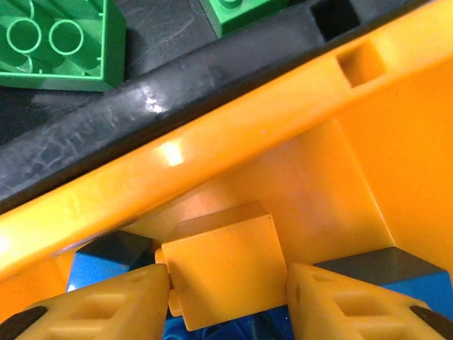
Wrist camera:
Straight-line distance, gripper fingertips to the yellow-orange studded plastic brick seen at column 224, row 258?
Distance is 0.007 meters.
